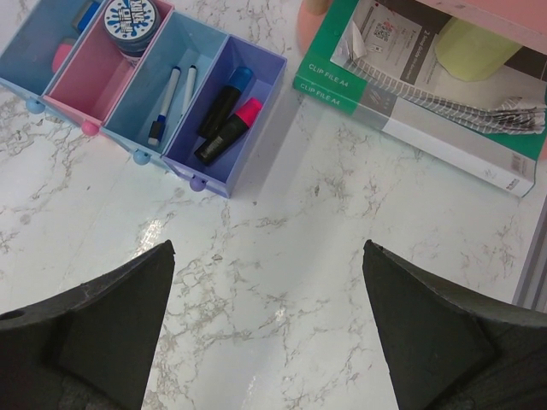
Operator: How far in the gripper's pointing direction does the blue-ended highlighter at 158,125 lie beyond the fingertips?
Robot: Looks like 269 millimeters.
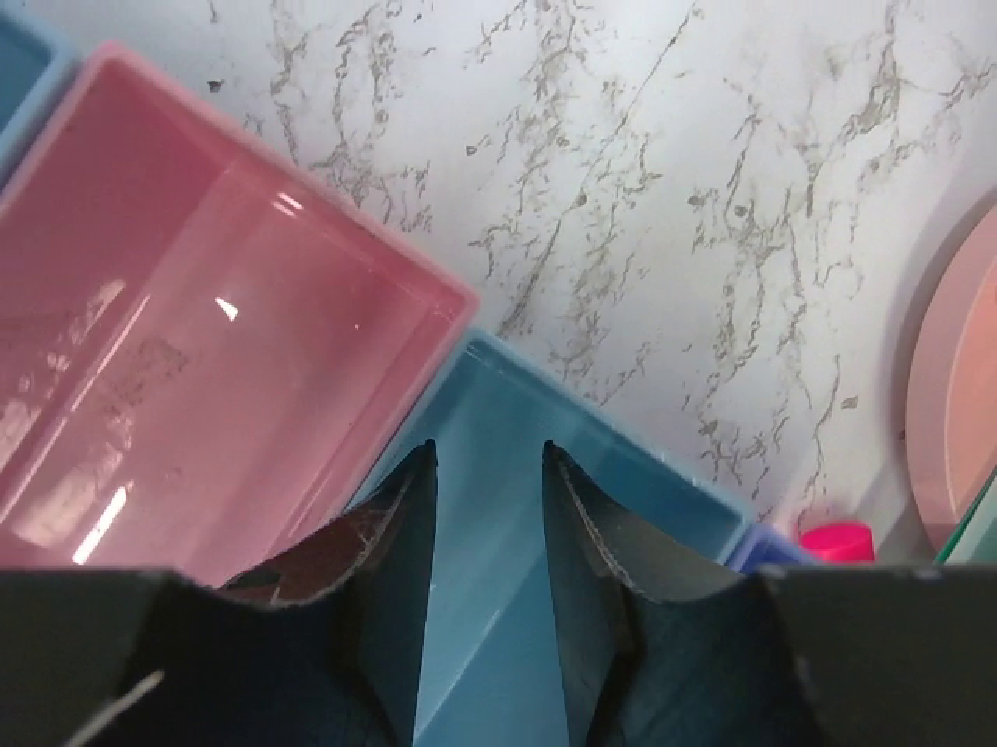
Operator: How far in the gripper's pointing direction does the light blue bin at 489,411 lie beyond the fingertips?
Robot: Looks like 32 millimeters.
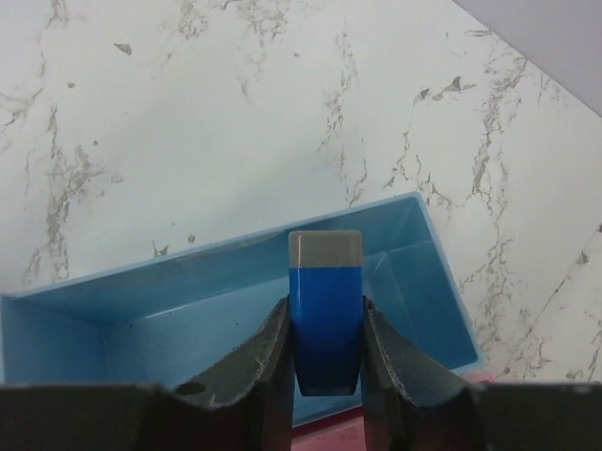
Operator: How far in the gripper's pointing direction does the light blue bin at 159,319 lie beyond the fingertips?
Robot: Looks like 34 millimeters.
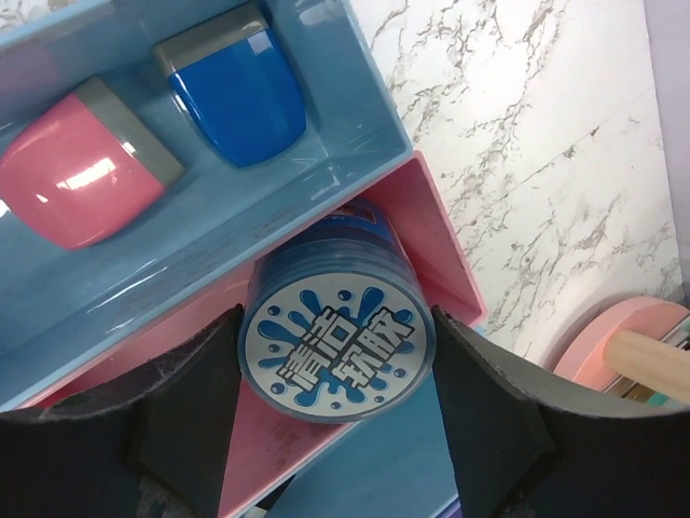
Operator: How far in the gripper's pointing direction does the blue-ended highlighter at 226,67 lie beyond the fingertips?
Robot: Looks like 73 millimeters.
